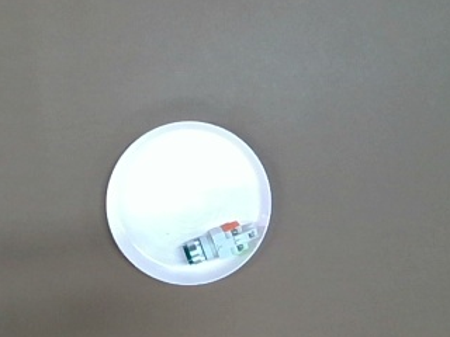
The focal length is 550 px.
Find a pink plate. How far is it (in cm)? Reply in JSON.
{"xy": [152, 190], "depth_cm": 62.3}
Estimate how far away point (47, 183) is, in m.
0.625
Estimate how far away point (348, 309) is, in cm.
63.9
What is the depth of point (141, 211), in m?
0.626
